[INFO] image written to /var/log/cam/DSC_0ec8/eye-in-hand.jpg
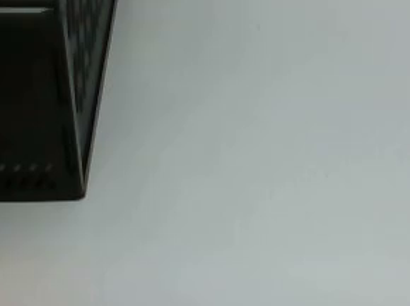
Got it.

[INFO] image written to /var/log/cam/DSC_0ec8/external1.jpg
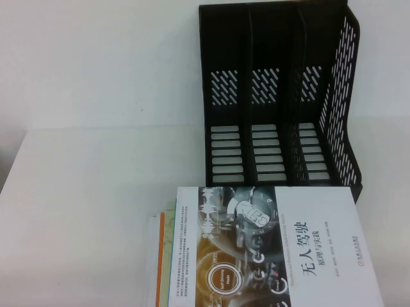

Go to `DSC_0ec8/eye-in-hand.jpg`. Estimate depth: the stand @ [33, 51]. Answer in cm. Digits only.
32.0
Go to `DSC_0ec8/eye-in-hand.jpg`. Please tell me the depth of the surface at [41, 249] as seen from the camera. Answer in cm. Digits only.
34.7
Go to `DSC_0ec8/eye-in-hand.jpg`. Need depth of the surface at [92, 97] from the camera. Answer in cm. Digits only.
40.9
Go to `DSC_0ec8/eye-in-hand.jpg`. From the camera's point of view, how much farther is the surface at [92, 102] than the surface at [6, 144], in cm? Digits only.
6.3
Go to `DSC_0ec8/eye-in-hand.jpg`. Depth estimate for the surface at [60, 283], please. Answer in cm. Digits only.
33.1
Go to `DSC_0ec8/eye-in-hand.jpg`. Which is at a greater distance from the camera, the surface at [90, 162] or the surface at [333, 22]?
surface at [333, 22]
